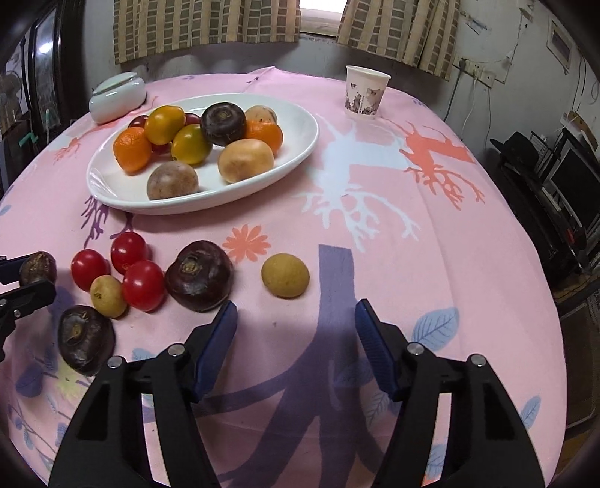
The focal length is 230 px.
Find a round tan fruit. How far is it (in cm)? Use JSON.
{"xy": [286, 275], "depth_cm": 12.4}
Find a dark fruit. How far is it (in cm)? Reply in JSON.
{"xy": [199, 276], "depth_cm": 11.6}
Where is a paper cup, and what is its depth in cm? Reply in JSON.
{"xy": [366, 92], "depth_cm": 27.7}
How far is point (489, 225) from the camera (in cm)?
17.9
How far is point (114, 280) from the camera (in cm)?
10.8
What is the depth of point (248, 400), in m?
0.096
